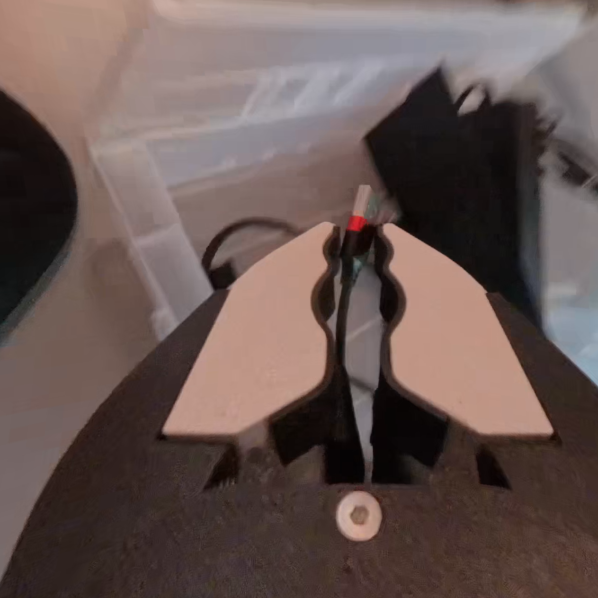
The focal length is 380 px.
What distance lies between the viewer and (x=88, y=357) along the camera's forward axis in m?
0.171

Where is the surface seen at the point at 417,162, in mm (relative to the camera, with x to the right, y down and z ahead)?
(68, -77, 196)

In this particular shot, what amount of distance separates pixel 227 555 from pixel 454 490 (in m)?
0.030

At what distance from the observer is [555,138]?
0.594 ft

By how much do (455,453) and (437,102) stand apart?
0.171 metres

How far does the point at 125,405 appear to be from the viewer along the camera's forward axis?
7.7 centimetres

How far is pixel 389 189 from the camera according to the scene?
0.226 metres

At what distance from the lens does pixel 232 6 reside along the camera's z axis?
0.092 m

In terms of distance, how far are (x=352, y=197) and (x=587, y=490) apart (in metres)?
0.193

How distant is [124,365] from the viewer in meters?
0.176

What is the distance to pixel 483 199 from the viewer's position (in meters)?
0.172

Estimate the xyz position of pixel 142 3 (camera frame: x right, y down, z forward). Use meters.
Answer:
(-0.074, -0.146, 0.184)

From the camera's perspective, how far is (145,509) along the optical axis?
0.062m
